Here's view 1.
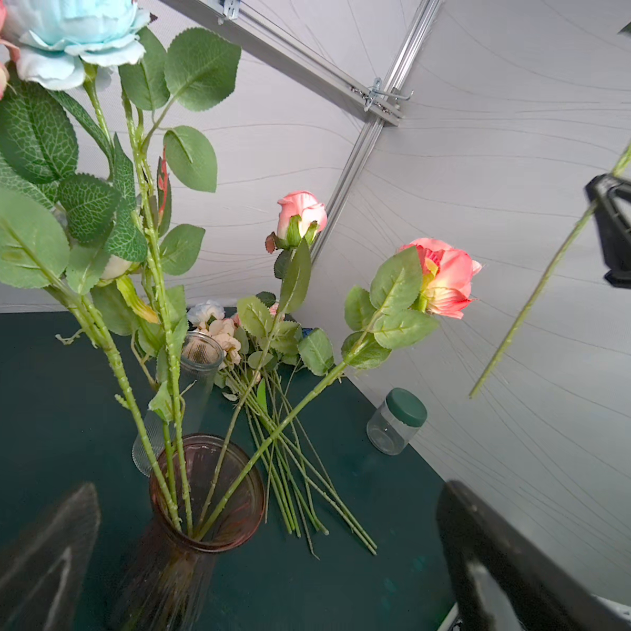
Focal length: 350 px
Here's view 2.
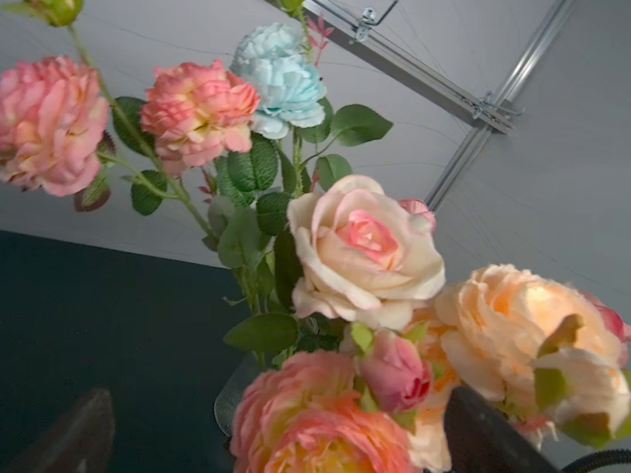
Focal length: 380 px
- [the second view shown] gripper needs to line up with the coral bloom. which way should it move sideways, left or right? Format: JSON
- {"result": "left"}
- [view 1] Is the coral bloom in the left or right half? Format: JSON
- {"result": "right"}
